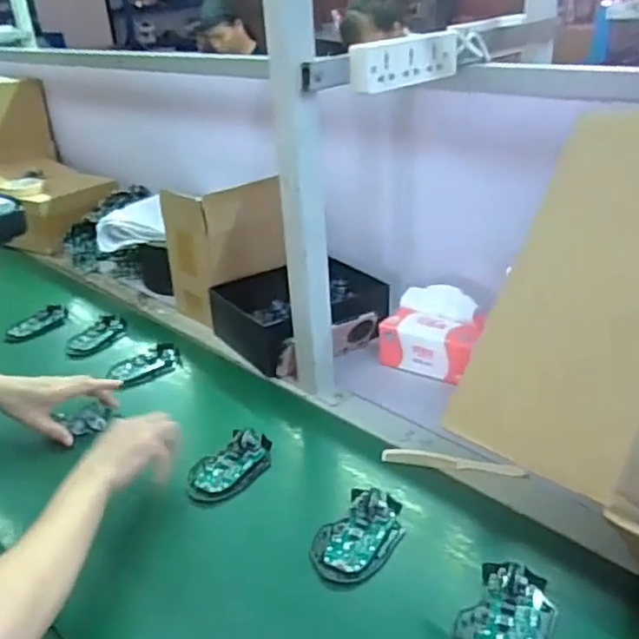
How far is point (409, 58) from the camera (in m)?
0.757
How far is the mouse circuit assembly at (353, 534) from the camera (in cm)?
65.4
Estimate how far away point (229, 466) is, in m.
0.756
